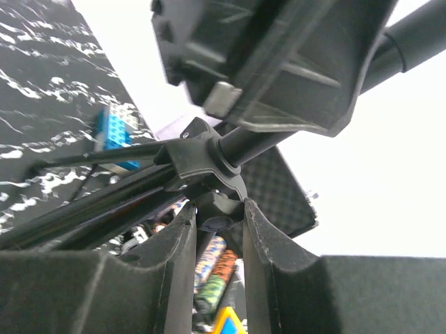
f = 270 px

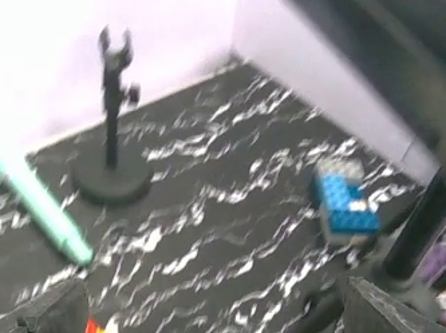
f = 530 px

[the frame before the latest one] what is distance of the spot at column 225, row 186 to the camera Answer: 14.0 centimeters
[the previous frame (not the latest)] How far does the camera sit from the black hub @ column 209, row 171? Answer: 13.3 centimeters
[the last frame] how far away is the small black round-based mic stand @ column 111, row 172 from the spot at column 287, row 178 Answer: 26.2 centimeters
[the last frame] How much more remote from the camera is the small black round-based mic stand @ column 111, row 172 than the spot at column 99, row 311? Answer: 14.9 centimeters
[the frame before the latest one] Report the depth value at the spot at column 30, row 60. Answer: 45.8 centimeters
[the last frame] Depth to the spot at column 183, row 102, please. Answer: 91.6 centimeters
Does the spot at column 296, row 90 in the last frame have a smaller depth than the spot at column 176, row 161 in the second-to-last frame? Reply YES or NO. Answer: NO
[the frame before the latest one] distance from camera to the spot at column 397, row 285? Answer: 3.1 centimeters
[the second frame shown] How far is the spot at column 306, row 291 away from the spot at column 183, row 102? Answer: 41.0 centimeters
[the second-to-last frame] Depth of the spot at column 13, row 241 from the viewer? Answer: 12.0 centimeters
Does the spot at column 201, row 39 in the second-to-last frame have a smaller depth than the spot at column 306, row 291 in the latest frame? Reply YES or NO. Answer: YES
